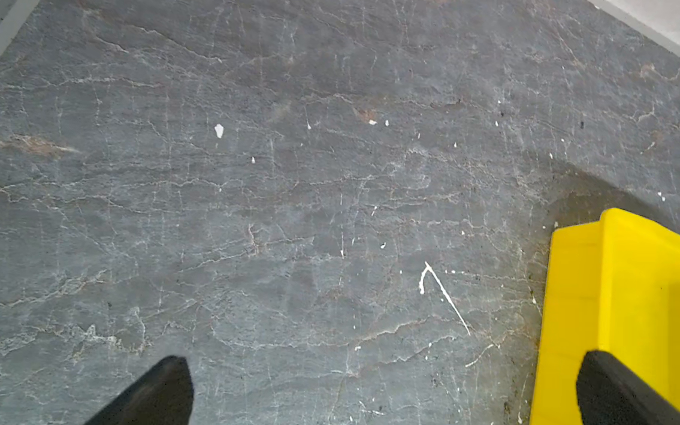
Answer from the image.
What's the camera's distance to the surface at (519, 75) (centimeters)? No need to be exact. 40 centimeters.
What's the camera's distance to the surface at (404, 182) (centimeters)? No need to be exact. 35 centimeters.
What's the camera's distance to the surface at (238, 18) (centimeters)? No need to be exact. 34 centimeters.
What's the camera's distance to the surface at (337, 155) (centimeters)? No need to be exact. 34 centimeters.
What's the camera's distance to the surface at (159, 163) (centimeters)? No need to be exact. 31 centimeters.
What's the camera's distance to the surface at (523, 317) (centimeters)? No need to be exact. 36 centimeters.
